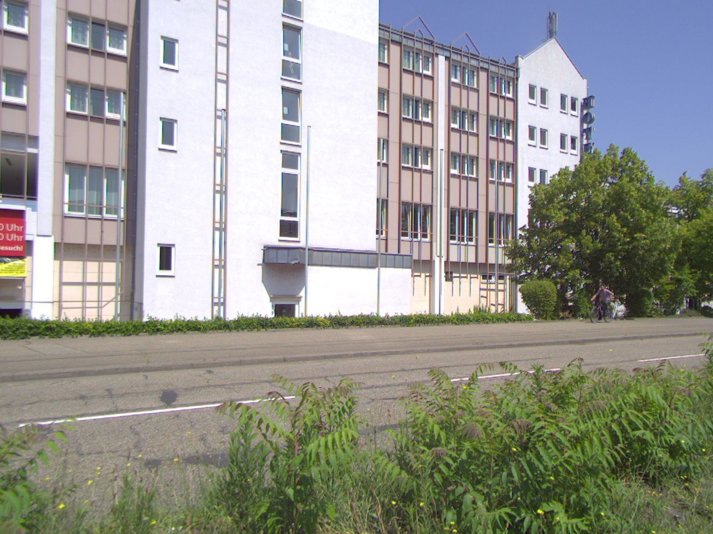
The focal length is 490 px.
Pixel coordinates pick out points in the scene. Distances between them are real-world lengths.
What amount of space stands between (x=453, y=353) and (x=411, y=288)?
62.0 ft

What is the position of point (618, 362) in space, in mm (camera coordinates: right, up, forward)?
(5721, -2011, 10838)

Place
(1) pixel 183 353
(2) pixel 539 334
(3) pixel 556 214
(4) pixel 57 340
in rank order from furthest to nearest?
(3) pixel 556 214 > (2) pixel 539 334 > (4) pixel 57 340 > (1) pixel 183 353

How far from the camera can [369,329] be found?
1600 cm

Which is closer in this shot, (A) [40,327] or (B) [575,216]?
(A) [40,327]

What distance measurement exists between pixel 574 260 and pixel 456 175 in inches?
388

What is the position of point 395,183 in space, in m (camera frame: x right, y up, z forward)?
(2.41, 4.85, 30.13)

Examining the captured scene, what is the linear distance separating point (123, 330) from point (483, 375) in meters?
10.0

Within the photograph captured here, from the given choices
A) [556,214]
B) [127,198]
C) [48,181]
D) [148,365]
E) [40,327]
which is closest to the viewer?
[148,365]

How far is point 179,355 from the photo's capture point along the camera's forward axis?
10.3 metres

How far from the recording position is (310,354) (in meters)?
11.2

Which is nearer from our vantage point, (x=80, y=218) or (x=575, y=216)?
(x=80, y=218)

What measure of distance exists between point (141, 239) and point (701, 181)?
104 feet

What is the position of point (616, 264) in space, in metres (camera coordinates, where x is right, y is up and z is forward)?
(12.91, 0.10, 24.73)

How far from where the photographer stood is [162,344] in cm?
1144

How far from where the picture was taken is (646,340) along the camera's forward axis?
16391 millimetres

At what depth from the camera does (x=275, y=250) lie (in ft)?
71.5

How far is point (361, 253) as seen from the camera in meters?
24.8

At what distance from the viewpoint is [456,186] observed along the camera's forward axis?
3255 cm

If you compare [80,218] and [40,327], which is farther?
[80,218]

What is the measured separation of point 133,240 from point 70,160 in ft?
13.7

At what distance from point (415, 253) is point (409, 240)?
93 cm

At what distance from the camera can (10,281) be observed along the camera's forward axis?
67.4 ft
